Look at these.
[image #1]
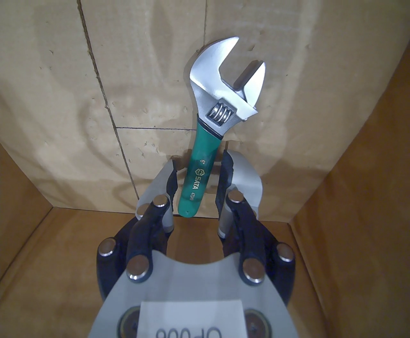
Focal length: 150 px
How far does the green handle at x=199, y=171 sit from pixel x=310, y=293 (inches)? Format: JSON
{"result_in": 5.9}
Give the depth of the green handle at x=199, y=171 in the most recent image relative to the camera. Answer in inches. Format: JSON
{"result_in": 4.7}
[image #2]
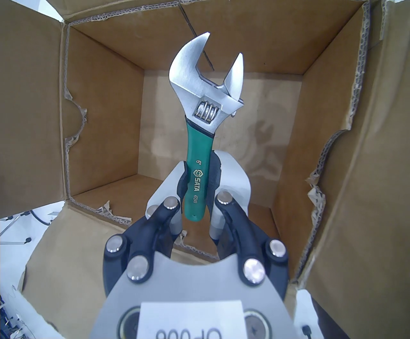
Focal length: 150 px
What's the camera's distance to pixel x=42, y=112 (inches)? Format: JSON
{"result_in": 6.5}
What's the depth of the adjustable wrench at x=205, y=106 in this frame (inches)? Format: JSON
{"result_in": 4.1}
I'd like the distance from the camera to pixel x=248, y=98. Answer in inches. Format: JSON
{"result_in": 10.3}
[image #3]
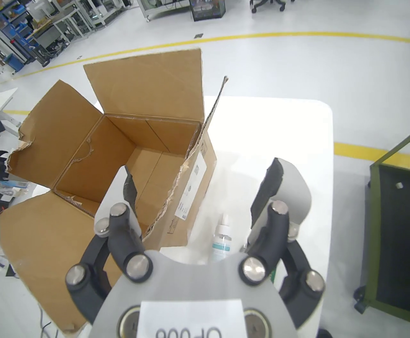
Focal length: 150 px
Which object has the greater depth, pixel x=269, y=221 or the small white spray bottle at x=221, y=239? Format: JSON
{"result": "small white spray bottle at x=221, y=239"}
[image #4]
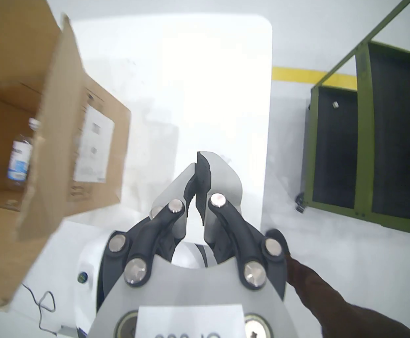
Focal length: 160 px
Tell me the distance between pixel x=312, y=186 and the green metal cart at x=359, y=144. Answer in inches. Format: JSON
{"result_in": 13.2}
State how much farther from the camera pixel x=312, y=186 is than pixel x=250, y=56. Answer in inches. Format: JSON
{"result_in": 17.5}
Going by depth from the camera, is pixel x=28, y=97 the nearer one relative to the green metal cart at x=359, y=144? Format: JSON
{"result": true}
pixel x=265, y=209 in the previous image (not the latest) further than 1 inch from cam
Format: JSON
{"result": true}
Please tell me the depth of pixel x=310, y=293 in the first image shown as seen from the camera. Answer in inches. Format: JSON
{"result_in": 4.9}
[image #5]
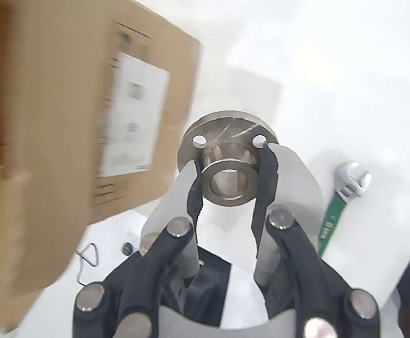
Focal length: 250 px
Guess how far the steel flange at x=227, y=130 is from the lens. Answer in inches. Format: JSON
{"result_in": 4.9}
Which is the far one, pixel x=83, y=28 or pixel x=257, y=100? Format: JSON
{"result": "pixel x=257, y=100"}
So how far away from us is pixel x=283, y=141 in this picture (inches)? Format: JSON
{"result_in": 12.4}
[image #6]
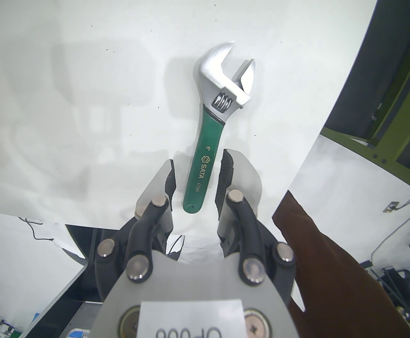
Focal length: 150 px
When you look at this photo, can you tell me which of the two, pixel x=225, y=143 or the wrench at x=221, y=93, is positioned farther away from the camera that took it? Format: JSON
{"result": "pixel x=225, y=143"}
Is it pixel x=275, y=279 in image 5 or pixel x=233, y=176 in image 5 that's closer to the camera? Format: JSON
{"result": "pixel x=275, y=279 in image 5"}
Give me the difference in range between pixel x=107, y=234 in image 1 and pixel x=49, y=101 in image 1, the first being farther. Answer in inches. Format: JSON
{"result_in": 2.5}
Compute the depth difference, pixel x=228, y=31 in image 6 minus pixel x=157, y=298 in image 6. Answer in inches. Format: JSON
{"result_in": 1.9}
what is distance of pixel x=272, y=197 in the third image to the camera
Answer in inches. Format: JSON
{"result_in": 3.4}
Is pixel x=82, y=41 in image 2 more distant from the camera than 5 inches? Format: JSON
{"result": true}
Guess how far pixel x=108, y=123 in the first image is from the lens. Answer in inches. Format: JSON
{"result_in": 4.3}
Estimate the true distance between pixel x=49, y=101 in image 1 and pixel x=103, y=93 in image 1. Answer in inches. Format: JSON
{"result_in": 1.6}
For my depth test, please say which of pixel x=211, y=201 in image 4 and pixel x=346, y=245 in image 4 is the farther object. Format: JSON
{"result": "pixel x=346, y=245 in image 4"}
